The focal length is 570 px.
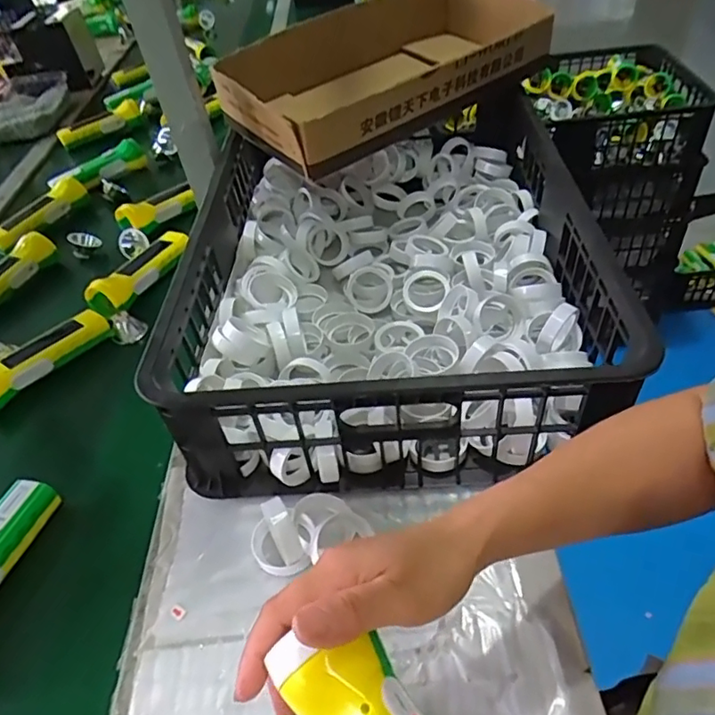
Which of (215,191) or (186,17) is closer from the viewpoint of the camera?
(215,191)

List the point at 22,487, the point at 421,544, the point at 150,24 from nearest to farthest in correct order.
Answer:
the point at 421,544 < the point at 22,487 < the point at 150,24

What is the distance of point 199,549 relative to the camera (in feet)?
1.584

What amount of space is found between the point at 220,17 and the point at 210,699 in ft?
7.124

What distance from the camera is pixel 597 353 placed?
530 mm

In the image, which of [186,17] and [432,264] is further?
[186,17]

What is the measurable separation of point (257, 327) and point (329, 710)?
41.8cm

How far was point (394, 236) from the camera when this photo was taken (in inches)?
30.16

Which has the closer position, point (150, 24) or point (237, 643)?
point (237, 643)

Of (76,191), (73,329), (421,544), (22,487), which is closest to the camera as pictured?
(421,544)

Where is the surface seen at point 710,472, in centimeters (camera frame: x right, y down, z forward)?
(21.9, 7.1, 34.2)

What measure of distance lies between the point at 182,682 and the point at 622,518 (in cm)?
32.6

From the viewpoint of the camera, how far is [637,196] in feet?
4.573

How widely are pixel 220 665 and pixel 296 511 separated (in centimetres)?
12.8

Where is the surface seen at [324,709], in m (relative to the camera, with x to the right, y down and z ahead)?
(-0.015, 0.160, 0.253)

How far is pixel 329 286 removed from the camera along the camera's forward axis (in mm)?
712

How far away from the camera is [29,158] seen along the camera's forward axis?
1130 millimetres

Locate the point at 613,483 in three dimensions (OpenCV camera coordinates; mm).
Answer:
(152, 74, 327)

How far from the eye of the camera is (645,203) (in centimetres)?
141.7

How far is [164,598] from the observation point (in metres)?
0.455

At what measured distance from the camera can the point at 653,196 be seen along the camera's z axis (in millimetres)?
1410

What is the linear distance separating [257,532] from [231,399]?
125 mm

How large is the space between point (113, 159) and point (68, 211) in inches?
5.20
